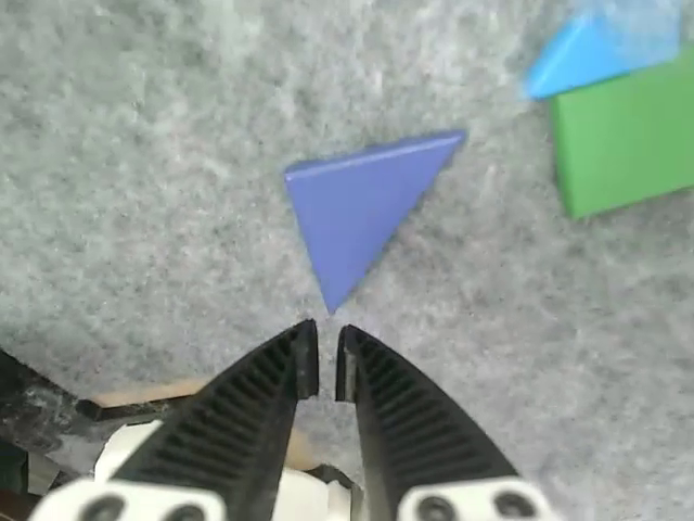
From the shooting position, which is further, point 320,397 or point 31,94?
point 320,397

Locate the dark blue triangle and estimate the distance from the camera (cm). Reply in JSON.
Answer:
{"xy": [363, 200], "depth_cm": 13.2}

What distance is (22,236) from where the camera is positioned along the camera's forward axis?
15.0 centimetres

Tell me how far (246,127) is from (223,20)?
0.085 feet

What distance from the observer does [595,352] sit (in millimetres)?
165

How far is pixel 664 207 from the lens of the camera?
13.9 cm

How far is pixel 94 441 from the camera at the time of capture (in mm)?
192

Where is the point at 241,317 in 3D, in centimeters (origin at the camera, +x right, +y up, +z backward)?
(-3.9, -1.9, -16.3)

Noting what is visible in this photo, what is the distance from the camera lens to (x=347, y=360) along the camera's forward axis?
118mm

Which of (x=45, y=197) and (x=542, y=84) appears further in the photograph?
(x=45, y=197)

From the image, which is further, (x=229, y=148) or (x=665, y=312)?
(x=665, y=312)

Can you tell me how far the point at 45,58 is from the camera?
0.407ft

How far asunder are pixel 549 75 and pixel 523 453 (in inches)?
5.58

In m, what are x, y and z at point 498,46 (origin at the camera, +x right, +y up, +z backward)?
(0.034, 0.052, -0.119)

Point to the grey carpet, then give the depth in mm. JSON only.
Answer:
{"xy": [164, 163], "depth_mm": 137}

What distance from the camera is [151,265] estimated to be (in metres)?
0.15

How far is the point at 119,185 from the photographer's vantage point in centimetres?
14.1

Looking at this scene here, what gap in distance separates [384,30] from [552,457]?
166mm

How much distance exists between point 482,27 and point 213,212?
8.8cm
